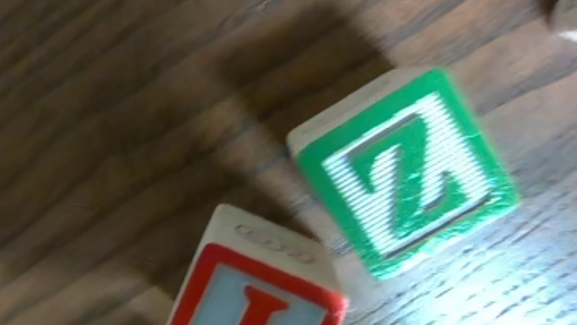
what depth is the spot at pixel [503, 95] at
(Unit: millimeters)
125 millimeters.
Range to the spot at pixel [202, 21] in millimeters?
118 millimeters.
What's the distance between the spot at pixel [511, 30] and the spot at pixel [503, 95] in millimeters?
14 millimeters.
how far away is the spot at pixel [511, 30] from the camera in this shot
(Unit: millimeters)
123 millimeters.
